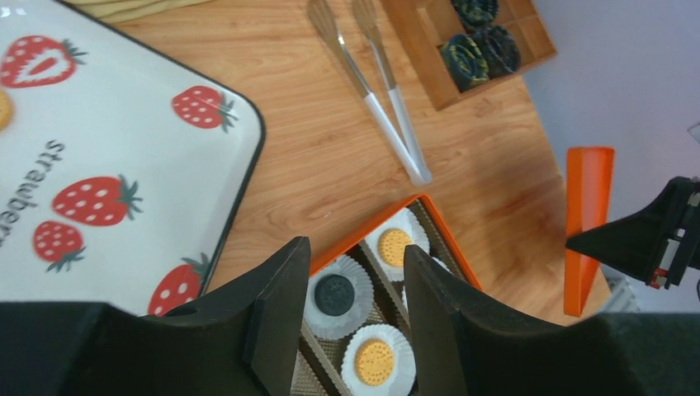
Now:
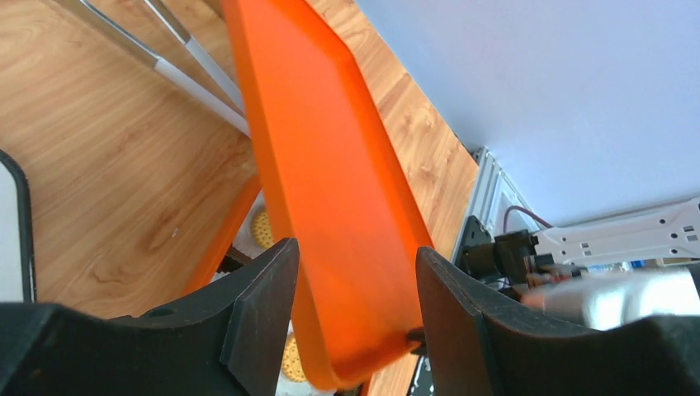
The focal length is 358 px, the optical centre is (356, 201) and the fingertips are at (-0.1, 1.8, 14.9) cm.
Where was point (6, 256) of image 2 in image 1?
[235, 179]
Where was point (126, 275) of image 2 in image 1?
[287, 227]
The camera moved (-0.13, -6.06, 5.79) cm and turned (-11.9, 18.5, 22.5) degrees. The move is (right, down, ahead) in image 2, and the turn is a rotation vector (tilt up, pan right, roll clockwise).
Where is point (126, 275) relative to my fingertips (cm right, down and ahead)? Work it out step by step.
In image 1: (287, 227)
Lens distortion: small
Corrected for the turn = (287, 227) rotated by (11.9, -18.5, -22.5) degrees = (160, 204)
Shift in y = 204 - 275 = -71 px
Pixels from centre = 204 - 201 = 3 px
Depth = (focal length * move down - pixels from centre * move ahead) / shift = (358 * (-6.06) - 3 * 5.79) / (-71) = (-2169.48 - 17.37) / (-71) = -2186.85 / (-71) = 30.8 cm
Right of the camera ≈ -20.0 cm
Down from the camera ≈ 6.4 cm
From the fingertips = (right, down, depth) - fingertips = (-20.0, 6.4, 30.8) - (-0.1, 1.8, 14.9) = (-19.9, 4.6, 15.9) cm
Is that point where the fingertips would close? no
